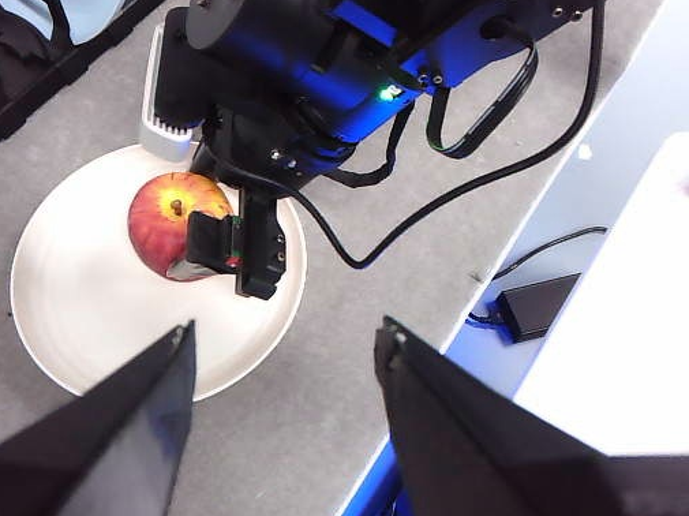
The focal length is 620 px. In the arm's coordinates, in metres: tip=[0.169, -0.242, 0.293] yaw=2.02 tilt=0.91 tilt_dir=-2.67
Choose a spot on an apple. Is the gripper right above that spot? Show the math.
Apple: at (160, 209)
Where the gripper would land: (302, 507)
Offset right in the image ≈ -0.073 m
Offset up in the image ≈ 0.132 m
Image right, in the arm's axes = (cos(yaw), sin(yaw)) = (cos(2.02), sin(2.02)) = (-0.434, 0.901)
Image up, in the arm's axes = (-sin(yaw), cos(yaw)) = (-0.901, -0.434)
Move = offset right · image right + offset up · image up = -0.073 · (-0.434, 0.901) + 0.132 · (-0.901, -0.434) = (-0.087, -0.123) m
Goal = tip + move = (0.169, -0.242) + (-0.087, -0.123) = (0.082, -0.365) m
Distance to move = √((-0.087)² + (-0.123)²) = 0.151 m
Lined up (within 0.02 m)? 0.151 ≥ 0.02, so no
